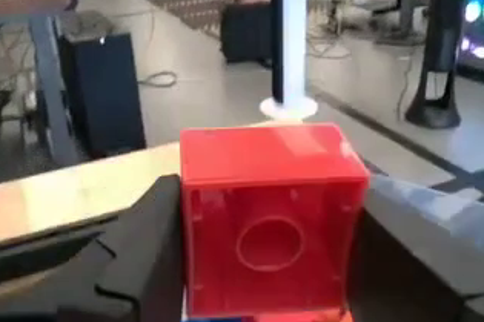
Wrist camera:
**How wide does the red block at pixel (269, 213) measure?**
1.3 inches

